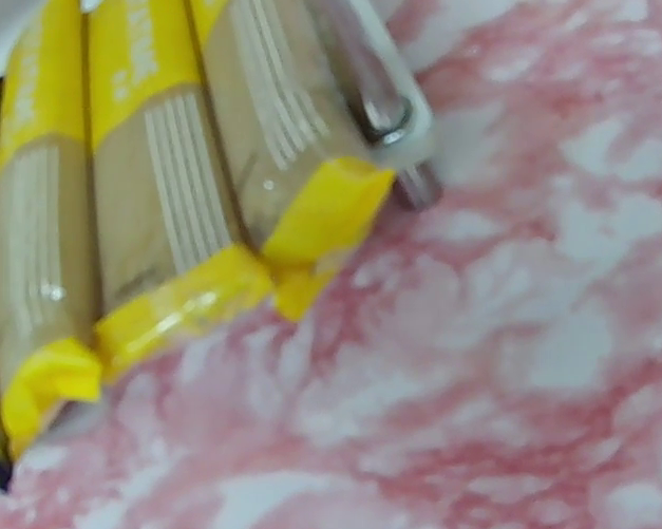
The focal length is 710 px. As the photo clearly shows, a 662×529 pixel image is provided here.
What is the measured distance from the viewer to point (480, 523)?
287mm

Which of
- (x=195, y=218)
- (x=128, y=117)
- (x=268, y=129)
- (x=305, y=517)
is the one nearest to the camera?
(x=268, y=129)

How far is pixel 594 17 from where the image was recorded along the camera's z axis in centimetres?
37.7

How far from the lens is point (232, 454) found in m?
0.346

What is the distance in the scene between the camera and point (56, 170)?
1.098ft

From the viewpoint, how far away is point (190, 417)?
365 millimetres

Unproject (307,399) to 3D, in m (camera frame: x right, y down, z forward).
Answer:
(-0.012, 0.066, 0.344)

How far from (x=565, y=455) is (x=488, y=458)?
3.4 cm

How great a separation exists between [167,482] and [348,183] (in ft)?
0.655

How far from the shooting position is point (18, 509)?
0.383 m

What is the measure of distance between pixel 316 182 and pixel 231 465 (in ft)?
0.534

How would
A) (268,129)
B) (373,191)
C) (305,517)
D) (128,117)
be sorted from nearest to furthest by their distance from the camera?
(373,191) → (268,129) → (305,517) → (128,117)

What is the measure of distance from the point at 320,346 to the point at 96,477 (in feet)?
0.501

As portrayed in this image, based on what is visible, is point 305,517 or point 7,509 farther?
point 7,509

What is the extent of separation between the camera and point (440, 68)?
402 millimetres

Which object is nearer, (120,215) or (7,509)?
(120,215)

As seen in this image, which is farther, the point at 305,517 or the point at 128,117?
the point at 128,117

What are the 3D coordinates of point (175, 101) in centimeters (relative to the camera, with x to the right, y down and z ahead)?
(-7.6, -7.8, 33.1)

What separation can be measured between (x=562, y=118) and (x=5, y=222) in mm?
295

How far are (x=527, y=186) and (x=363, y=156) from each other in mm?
125

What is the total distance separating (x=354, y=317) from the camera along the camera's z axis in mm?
354

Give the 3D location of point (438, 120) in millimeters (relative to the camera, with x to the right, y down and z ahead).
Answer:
(59, -80, 386)

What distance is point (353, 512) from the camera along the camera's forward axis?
31.1 cm
